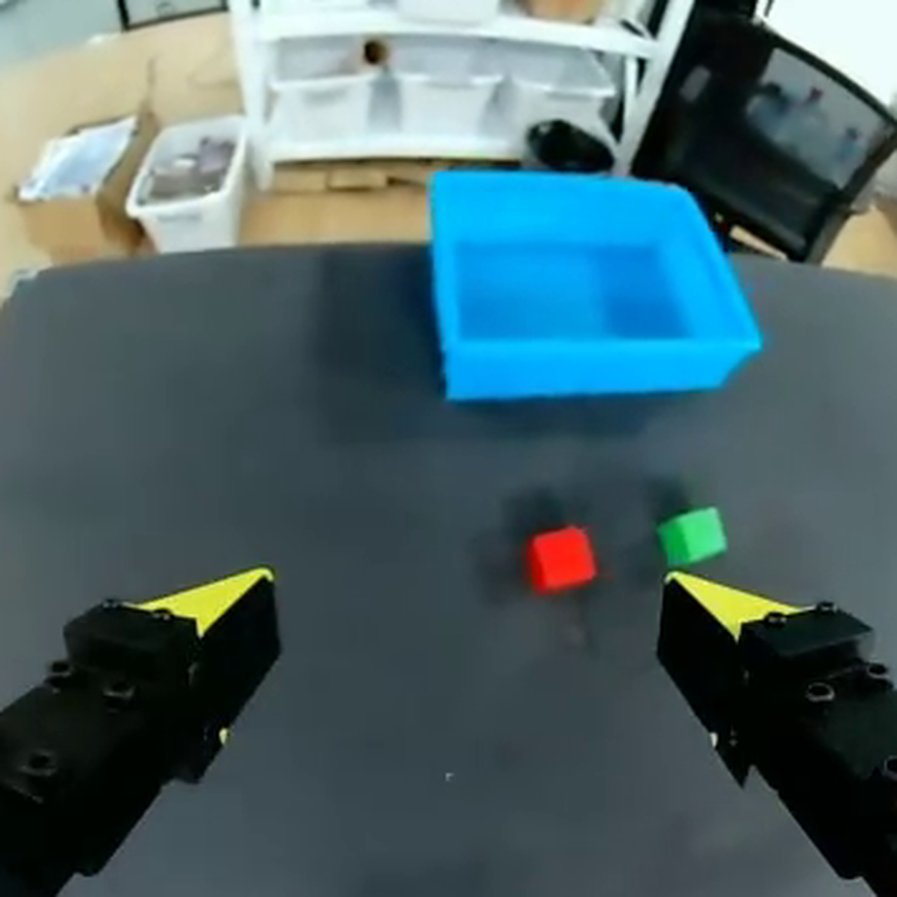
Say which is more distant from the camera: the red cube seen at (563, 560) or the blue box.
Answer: The blue box
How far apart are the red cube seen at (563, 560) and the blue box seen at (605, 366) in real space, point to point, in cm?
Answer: 13.0 cm
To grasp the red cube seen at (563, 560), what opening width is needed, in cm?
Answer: 3.8 cm
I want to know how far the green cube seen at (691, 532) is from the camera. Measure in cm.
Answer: 31.0 cm
